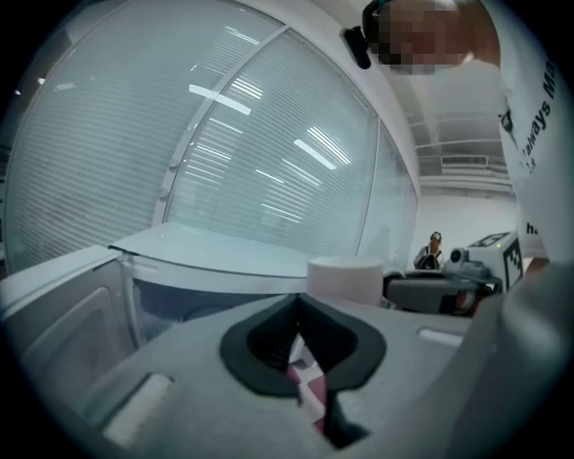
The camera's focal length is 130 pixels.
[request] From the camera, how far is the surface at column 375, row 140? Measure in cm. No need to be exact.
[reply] It's 107 cm away.
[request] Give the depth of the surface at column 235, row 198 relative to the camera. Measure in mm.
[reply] Estimated at 530 mm.
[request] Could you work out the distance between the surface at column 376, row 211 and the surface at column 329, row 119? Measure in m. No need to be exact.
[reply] Approximately 0.92 m.
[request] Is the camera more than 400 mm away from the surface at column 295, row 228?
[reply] Yes.
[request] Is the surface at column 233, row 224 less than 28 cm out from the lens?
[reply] No.
